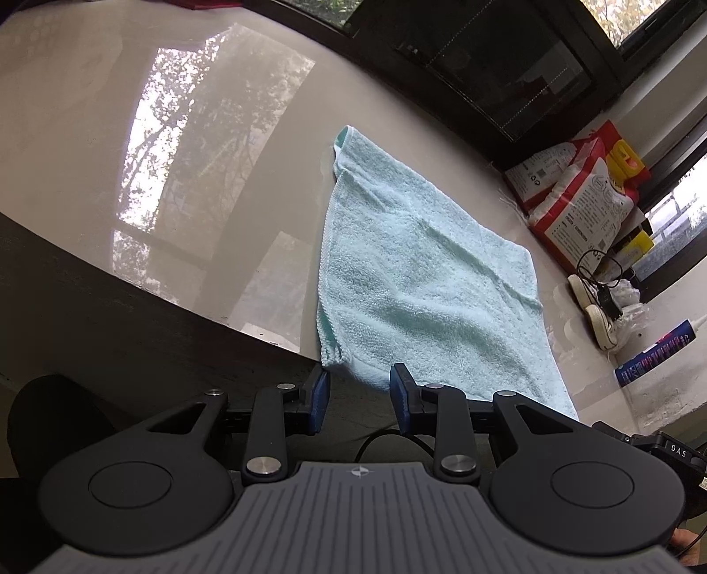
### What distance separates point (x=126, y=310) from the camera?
about 11.6 centimetres

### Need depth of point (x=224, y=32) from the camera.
about 38.0 centimetres

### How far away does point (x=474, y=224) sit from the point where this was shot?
about 38.6 centimetres

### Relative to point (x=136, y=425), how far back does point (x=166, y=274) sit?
about 7.1 centimetres

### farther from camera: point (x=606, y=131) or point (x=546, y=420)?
point (x=606, y=131)

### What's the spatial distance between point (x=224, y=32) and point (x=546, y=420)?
about 61.9 centimetres

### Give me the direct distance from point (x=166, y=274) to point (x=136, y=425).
about 8.9 centimetres

